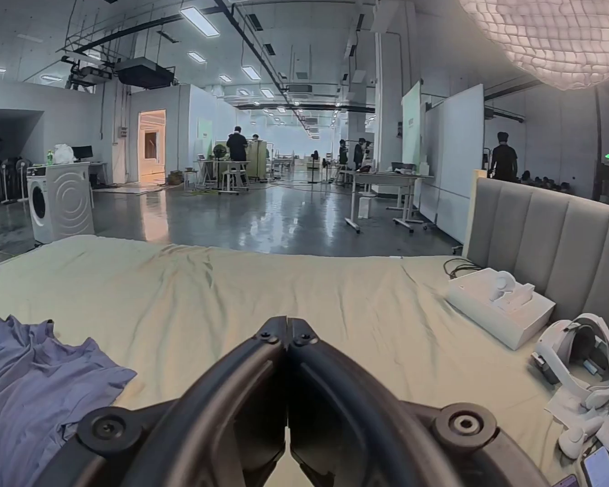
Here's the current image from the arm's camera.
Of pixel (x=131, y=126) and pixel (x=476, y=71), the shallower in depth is pixel (x=476, y=71).
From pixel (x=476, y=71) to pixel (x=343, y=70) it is 3.99 metres.
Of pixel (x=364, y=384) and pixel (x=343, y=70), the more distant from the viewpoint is pixel (x=343, y=70).
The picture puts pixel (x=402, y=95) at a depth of 5.05 metres.
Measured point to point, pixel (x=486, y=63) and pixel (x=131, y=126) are 10.62 metres apart.
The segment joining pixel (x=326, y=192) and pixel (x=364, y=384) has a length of 5.98 metres.
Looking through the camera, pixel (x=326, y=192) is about 5.90 metres away.
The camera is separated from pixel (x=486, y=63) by 4.83 metres.
